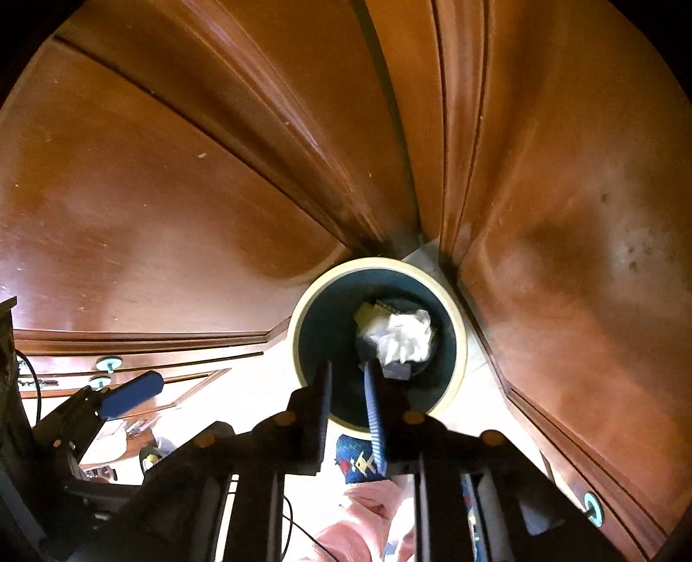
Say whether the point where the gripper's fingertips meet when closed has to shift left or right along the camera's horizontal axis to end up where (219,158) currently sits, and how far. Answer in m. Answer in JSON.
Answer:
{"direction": "left", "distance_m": 0.071}

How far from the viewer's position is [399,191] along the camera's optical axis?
25.6cm

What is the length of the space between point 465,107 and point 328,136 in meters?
0.090

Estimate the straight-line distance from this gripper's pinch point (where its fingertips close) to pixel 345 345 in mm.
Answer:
381

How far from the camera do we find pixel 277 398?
0.617 metres

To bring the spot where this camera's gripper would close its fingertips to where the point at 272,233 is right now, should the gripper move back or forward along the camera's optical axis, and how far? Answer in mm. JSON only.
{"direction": "forward", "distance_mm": 88}

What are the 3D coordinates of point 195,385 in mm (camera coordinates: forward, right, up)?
(514, -348, -206)

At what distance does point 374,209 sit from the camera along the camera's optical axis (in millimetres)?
268

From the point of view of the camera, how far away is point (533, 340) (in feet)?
0.553

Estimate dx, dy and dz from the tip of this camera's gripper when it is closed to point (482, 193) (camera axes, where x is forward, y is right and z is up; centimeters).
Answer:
(0.3, 7.9, 9.8)

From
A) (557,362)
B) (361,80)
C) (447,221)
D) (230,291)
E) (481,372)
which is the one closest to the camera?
(361,80)

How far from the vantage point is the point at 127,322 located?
0.629 ft

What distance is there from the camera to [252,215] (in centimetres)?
18.2

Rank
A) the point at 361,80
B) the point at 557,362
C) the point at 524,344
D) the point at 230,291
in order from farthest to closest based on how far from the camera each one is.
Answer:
1. the point at 230,291
2. the point at 524,344
3. the point at 557,362
4. the point at 361,80

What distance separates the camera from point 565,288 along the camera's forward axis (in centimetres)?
9.5

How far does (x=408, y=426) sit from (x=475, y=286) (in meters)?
0.242

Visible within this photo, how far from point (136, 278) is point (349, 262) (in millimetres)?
252

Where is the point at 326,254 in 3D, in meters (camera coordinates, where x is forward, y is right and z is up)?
(0.316, -0.024, 0.051)

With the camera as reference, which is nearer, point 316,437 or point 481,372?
point 316,437

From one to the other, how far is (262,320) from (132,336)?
0.209 metres

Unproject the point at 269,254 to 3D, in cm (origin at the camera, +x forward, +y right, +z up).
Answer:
(24.7, -7.5, 4.1)

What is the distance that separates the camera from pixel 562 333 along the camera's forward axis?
0.115 m

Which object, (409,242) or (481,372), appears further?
(481,372)

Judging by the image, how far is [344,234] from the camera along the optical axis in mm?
291

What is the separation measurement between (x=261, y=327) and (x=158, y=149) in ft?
1.193

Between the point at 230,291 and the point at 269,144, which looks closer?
the point at 269,144

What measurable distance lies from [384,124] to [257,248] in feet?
0.489
